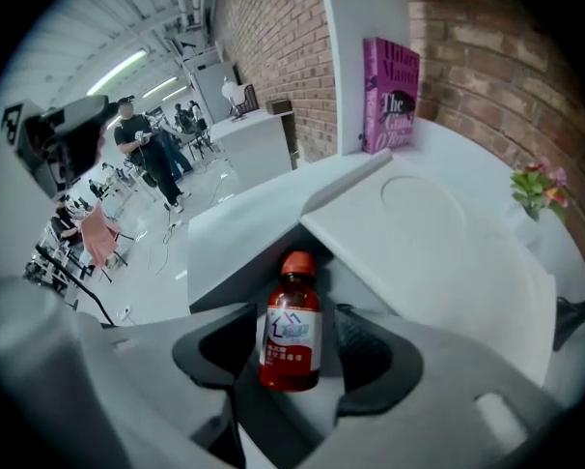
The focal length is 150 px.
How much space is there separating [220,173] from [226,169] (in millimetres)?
124

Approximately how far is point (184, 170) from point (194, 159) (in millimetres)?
695

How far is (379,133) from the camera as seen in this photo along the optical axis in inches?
9.72

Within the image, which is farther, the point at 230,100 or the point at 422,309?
the point at 230,100

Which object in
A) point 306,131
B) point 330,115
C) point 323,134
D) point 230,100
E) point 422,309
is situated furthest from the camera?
point 230,100

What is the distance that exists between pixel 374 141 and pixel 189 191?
2606 millimetres

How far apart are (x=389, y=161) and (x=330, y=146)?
61.7cm

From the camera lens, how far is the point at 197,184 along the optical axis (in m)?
2.117

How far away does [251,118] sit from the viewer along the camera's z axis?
989mm

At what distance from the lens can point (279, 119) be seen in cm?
88.0

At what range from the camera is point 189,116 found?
2.658 m

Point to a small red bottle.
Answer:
(292, 337)

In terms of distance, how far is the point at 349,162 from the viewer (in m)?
0.268

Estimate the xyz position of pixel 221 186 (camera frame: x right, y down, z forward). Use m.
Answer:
(-1.022, -0.687, 1.913)

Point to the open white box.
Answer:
(227,265)

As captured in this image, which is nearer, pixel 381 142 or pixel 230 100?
pixel 381 142

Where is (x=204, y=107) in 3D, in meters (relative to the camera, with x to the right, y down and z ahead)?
(-1.201, -1.683, 1.390)

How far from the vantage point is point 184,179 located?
2.383 meters

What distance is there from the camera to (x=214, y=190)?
74.05 inches
